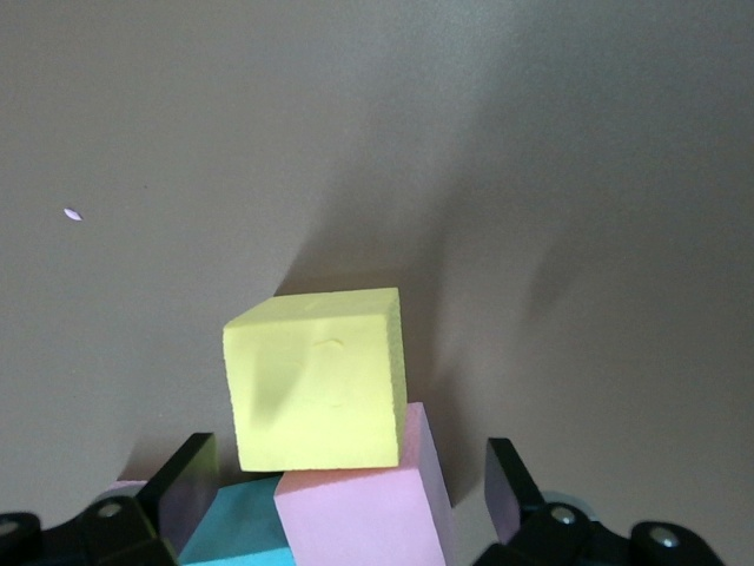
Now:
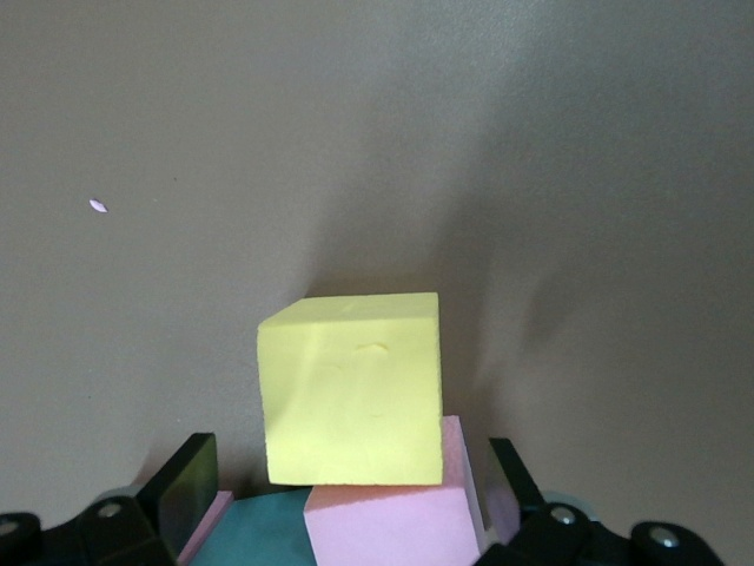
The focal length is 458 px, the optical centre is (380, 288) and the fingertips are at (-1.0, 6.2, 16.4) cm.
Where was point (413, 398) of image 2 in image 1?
[368, 388]
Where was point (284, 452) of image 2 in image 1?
[253, 441]
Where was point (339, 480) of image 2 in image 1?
[305, 466]
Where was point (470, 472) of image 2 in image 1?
[433, 454]
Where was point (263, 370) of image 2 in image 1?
[229, 367]
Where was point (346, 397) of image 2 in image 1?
[308, 390]
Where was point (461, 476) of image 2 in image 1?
[417, 458]
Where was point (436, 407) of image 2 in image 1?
[390, 396]
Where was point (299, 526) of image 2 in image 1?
[273, 509]
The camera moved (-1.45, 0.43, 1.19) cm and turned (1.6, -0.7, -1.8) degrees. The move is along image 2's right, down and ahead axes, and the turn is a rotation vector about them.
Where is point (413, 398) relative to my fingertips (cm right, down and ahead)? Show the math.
In image 1: (368, 388)
Lens distortion: small
Corrected for the turn = (368, 388) rotated by (-1.6, 0.7, 1.8) degrees = (370, 401)
Shift in x = 370 - 413 = -43 px
Pixels from centre = 370 - 380 = -10 px
Depth = (focal length × move right - pixels from centre × move ahead) / shift = (458 × (-1.45) - (-10) × 1.19) / (-43) = (-664.1 - (-11.9)) / (-43) = -652.2 / (-43) = 15.2 cm
Right of the camera = (x - centre x) × depth / focal length = (413 - 380) × 15.2 / 458 = 1.1 cm
Down from the camera = (y - centre y) × depth / focal length = (398 - 288) × 15.2 / 458 = 3.7 cm
Offset = (right, down, depth) - fingertips = (1.1, 3.7, 15.2) - (-1.0, 6.2, 16.4) = (2.1, -2.5, -1.2) cm
Is that point where the fingertips would close? no
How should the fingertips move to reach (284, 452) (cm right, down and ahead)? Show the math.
In image 1: (253, 441)
Lens distortion: small
Corrected for the turn = (253, 441) rotated by (-1.6, 0.7, 1.8) degrees = (253, 451)
Shift in x = 253 - 284 = -31 px
Pixels from centre = 253 - 380 = -127 px
Depth = (focal length × move right - pixels from centre × move ahead) / shift = (458 × (-1.45) - (-127) × 1.19) / (-31) = (-664.1 - (-151.13)) / (-31) = -512.97 / (-31) = 16.5 cm
Right of the camera = (x - centre x) × depth / focal length = (284 - 380) × 16.5 / 458 = -3.5 cm
Down from the camera = (y - centre y) × depth / focal length = (452 - 288) × 16.5 / 458 = 5.9 cm
Offset = (right, down, depth) - fingertips = (-3.5, 5.9, 16.5) - (-1.0, 6.2, 16.4) = (-2.5, -0.3, 0.1) cm
Is that point where the fingertips would close? maybe
